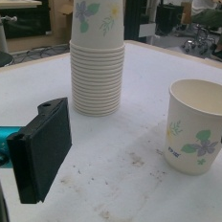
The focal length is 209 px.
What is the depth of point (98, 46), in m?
0.24
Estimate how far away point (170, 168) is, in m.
0.22
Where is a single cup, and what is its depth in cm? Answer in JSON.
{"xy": [198, 126], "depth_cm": 17.9}
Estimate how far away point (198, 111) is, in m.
0.17
